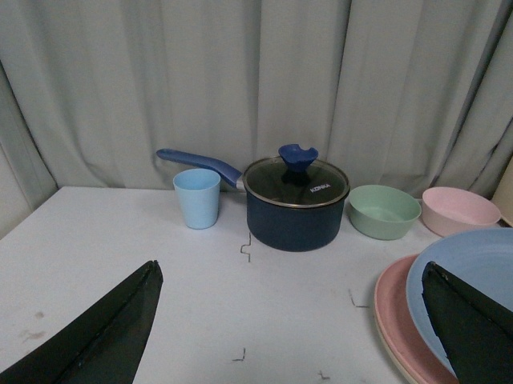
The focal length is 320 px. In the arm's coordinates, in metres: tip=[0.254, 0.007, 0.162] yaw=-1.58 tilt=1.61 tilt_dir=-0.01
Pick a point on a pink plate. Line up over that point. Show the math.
Pink plate: at (390, 308)
Spot straight below the gripper: below the image
Gap right in the image ~ 0.162 m
Gap up in the image ~ 0.197 m
Image right, in the arm's axes = (cos(yaw), sin(yaw)) = (cos(-1.58), sin(-1.58)) = (-0.009, -1.000)
Image up, in the arm's axes = (-sin(yaw), cos(yaw)) = (1.000, -0.009)
Move = gap right * image right + gap up * image up = 0.162 * (-0.009, -1.000) + 0.197 * (1.000, -0.009) = (0.196, -0.164) m
Target = tip + move = (0.254, 0.007) + (0.196, -0.164) = (0.450, -0.157) m
Length of the move = sqrt(0.196**2 + (-0.164)**2) = 0.256 m
Lined up before the move (within 0.02 m)? 0.256 >= 0.02, so no
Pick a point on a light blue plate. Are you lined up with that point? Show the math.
Light blue plate: at (469, 256)
Spot straight below the gripper: below the image
Gap right in the image ~ 0.276 m
Gap up in the image ~ 0.250 m
Image right, in the arm's axes = (cos(yaw), sin(yaw)) = (cos(-1.58), sin(-1.58)) = (-0.009, -1.000)
Image up, in the arm's axes = (-sin(yaw), cos(yaw)) = (1.000, -0.009)
Move = gap right * image right + gap up * image up = 0.276 * (-0.009, -1.000) + 0.250 * (1.000, -0.009) = (0.248, -0.278) m
Target = tip + move = (0.254, 0.007) + (0.248, -0.278) = (0.502, -0.271) m
Length of the move = sqrt(0.248**2 + (-0.278)**2) = 0.373 m
Lined up (within 0.02 m)? 0.373 >= 0.02, so no
